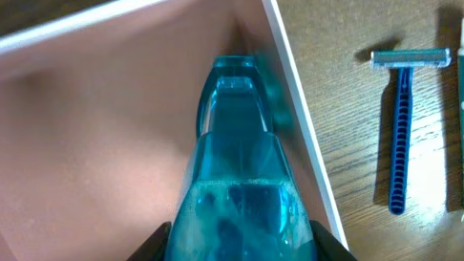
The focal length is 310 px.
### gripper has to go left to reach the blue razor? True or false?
false

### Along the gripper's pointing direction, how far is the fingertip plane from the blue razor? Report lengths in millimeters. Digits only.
124

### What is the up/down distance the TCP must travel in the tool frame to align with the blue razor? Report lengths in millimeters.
25 up

